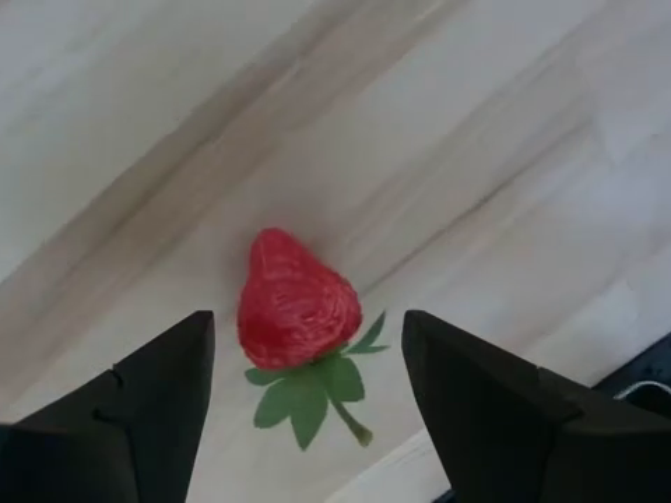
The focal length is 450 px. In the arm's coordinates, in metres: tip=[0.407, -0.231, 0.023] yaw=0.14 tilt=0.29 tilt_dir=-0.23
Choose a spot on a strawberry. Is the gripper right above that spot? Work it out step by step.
Strawberry: at (297, 308)
Where the gripper would land: (313, 334)
Gap right in the image ≈ -0.005 m
Gap up in the image ≈ 0.009 m
Image right, in the arm's axes = (cos(yaw), sin(yaw)) = (cos(0.14), sin(0.14)) = (0.990, 0.140)
Image up, in the arm's axes = (-sin(yaw), cos(yaw)) = (-0.140, 0.990)
Move = gap right * image right + gap up * image up = -0.005 * (0.990, 0.140) + 0.009 * (-0.140, 0.990) = (-0.006, 0.008) m
Target = tip + move = (0.407, -0.231) + (-0.006, 0.008) = (0.401, -0.223) m
Distance to move = sqrt((-0.006)^2 + 0.008^2) = 0.010 m
Lined up (within 0.02 m)? 0.010 < 0.02, so yes
